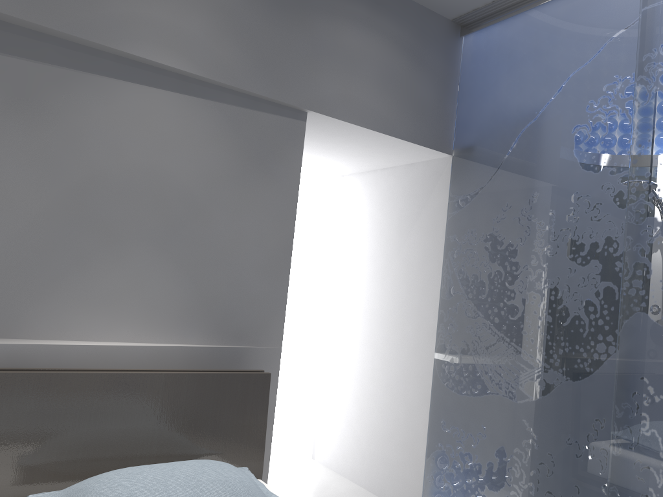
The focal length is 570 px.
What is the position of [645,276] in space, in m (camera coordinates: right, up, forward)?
(1.21, -0.11, 2.21)

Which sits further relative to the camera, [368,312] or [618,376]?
[368,312]

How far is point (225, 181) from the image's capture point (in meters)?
2.46

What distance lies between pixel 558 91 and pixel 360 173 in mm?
1540

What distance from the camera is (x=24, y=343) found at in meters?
1.94

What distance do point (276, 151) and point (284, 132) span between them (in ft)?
0.33

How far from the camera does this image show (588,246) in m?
2.45

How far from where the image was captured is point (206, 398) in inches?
85.9

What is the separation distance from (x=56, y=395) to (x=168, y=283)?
1.98 feet

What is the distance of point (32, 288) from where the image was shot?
205cm

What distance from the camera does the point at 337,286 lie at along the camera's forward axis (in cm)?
400

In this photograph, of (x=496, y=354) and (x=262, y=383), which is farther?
(x=496, y=354)

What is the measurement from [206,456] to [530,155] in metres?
1.97

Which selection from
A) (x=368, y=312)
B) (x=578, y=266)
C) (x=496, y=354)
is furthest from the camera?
(x=368, y=312)

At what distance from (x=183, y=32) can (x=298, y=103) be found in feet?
1.92

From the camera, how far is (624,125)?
238 cm

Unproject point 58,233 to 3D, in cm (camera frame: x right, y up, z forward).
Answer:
(-100, 5, 210)

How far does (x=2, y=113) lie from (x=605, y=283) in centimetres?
238

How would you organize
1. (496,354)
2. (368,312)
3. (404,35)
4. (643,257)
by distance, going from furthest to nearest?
(368,312)
(404,35)
(496,354)
(643,257)

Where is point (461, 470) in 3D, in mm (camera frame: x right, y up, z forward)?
(650, -1108, 2862)

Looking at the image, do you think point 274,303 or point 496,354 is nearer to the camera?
point 274,303

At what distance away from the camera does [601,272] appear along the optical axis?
94.0 inches

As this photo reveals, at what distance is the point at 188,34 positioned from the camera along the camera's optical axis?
2.32 m
